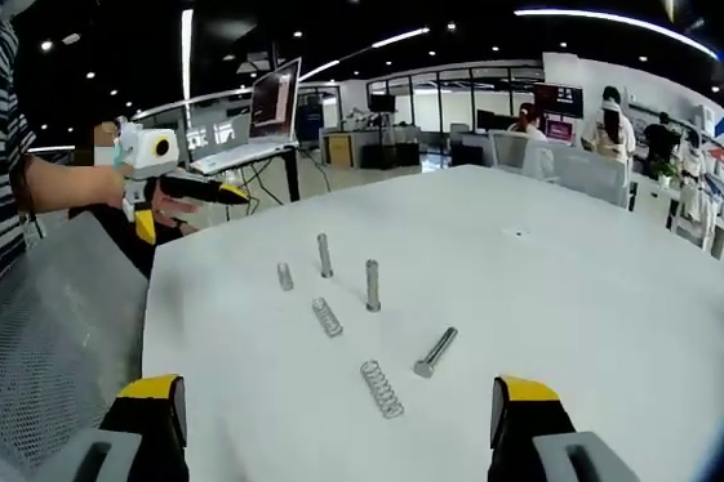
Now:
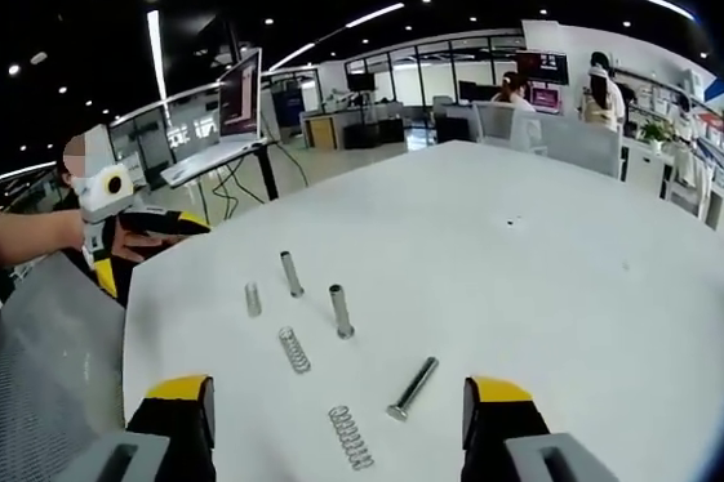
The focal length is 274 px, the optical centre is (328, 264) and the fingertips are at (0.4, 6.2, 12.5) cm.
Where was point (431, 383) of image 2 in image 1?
[451, 347]
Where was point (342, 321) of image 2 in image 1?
[372, 295]
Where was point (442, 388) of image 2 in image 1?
[461, 356]
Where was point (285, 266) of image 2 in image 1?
[321, 247]
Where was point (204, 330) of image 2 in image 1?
[236, 300]
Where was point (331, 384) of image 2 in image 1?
[360, 346]
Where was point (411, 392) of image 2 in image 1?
[435, 353]
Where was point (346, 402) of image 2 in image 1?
[376, 358]
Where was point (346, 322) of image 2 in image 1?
[375, 297]
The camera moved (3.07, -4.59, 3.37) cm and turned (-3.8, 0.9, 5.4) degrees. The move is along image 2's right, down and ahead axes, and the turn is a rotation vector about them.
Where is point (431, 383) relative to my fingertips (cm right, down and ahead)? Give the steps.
In image 1: (451, 347)
Lens distortion: too large to triangulate
Depth by eye ~ 19.6 cm
Right of the camera ~ 8.3 cm
Down from the camera ~ 9.7 cm
From the fingertips = (right, down, depth) - fingertips = (8.3, 9.7, 19.6) - (0.4, 6.2, 12.5) = (7.9, 3.5, 7.1) cm
Is that point where the fingertips would close? no
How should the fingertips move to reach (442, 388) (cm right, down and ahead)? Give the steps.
In image 1: (461, 356)
Lens distortion: too large to triangulate
Depth by eye ~ 18.9 cm
Right of the camera ~ 9.0 cm
Down from the camera ~ 9.9 cm
From the fingertips = (right, down, depth) - fingertips = (9.0, 9.9, 18.9) - (0.4, 6.2, 12.5) = (8.6, 3.7, 6.4) cm
Is that point where the fingertips would close? no
